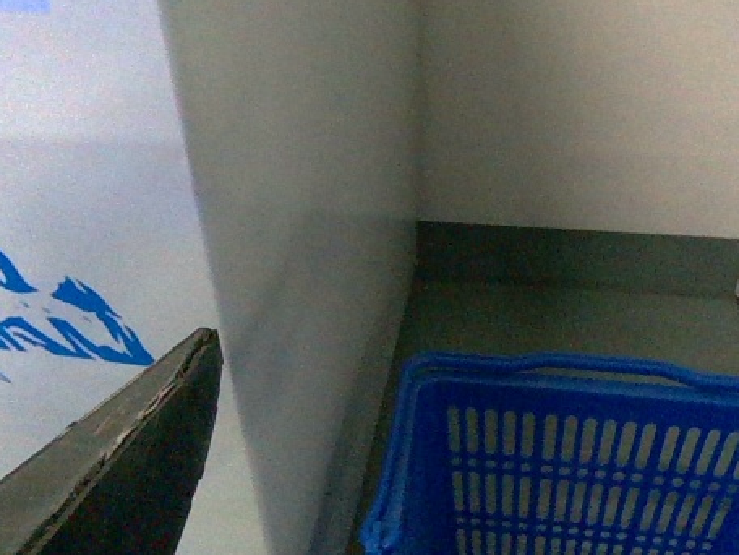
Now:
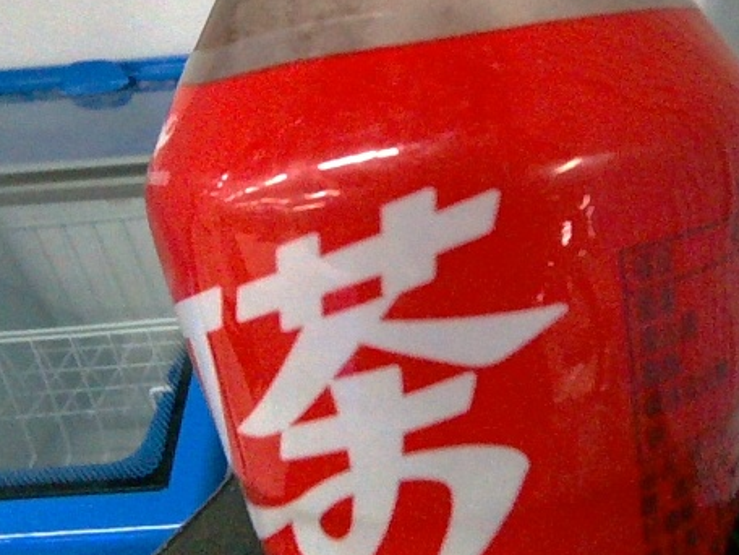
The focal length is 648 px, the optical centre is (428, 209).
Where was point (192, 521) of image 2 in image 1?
on the gripper
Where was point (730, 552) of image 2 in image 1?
on the gripper
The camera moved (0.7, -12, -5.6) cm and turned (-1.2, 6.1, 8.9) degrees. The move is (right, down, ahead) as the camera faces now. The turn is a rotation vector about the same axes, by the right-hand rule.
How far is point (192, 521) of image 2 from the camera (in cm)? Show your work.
Same point in image 1: it moves with the camera, so can't triangulate
Depth by eye ≈ 6.5 cm
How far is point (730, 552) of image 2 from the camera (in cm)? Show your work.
Same point in image 1: it moves with the camera, so can't triangulate
Depth by eye ≈ 6.7 cm
